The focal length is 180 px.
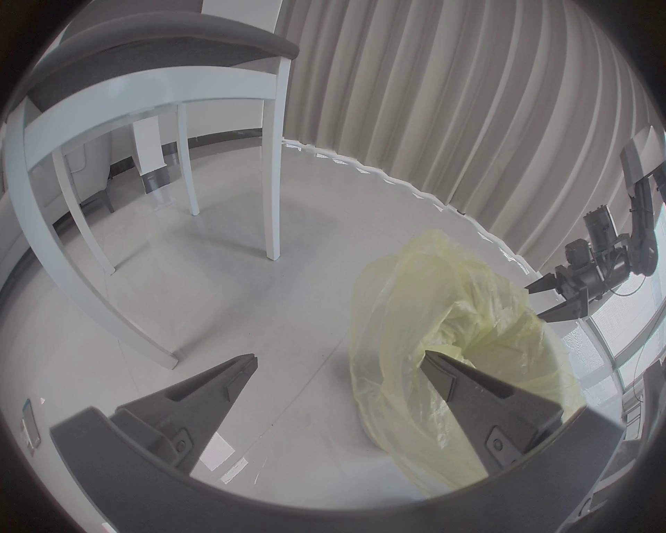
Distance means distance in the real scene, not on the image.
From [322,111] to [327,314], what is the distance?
150.8 centimetres

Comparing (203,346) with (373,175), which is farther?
(373,175)

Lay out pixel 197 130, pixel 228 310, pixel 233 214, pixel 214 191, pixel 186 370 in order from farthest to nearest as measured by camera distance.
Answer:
pixel 197 130 → pixel 214 191 → pixel 233 214 → pixel 228 310 → pixel 186 370

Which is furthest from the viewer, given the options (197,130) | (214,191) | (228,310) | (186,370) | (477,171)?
(197,130)

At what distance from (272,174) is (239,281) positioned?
250 millimetres

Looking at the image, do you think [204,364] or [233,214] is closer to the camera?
[204,364]

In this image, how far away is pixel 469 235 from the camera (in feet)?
2.85

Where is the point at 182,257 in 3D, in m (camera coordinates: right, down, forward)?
(-0.405, -0.026, 0.397)

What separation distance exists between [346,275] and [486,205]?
116.9cm

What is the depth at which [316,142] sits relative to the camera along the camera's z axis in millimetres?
1314

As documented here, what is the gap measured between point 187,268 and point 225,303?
0.16 meters

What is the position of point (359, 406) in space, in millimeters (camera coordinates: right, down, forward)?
(45, 241, 266)

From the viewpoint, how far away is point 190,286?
0.35m

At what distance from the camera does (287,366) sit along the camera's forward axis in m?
0.29

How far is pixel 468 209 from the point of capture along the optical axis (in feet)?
3.34

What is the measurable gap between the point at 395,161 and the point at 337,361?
4.103 ft

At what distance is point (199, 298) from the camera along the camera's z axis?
33.9cm

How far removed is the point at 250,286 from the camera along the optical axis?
39.2 centimetres

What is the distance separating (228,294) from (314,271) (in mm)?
216

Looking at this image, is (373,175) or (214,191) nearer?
(214,191)

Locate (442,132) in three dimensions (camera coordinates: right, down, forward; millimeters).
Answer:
(661, -823, 822)

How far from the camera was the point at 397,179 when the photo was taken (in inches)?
46.13

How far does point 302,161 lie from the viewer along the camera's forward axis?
1.10m
